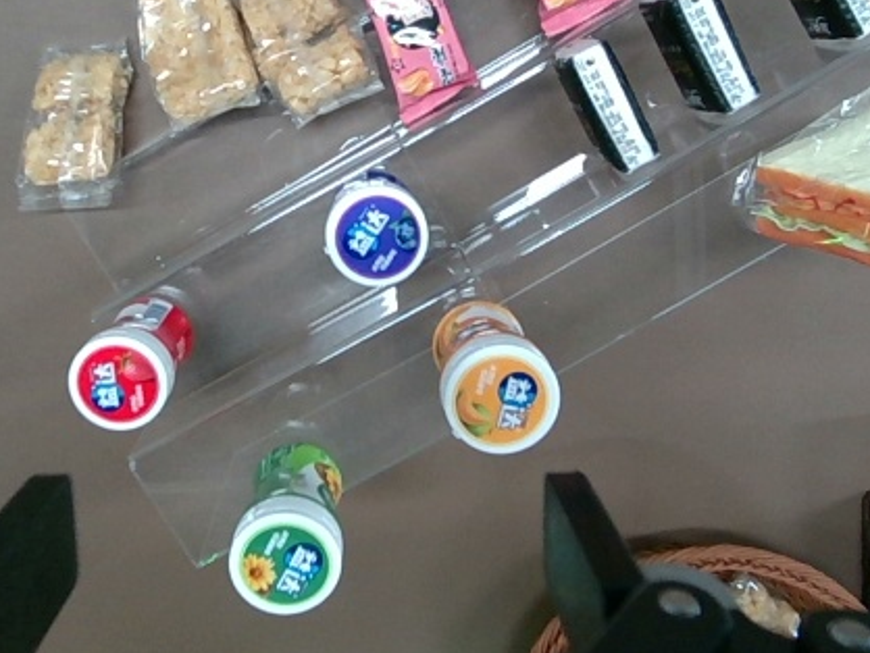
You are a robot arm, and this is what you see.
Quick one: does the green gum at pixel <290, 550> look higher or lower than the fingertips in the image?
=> lower
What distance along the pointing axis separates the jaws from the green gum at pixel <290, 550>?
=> 215 millimetres
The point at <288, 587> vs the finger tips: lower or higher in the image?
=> lower
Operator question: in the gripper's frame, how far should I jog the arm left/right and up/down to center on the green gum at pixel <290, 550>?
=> left by 29 millimetres, then down by 142 millimetres
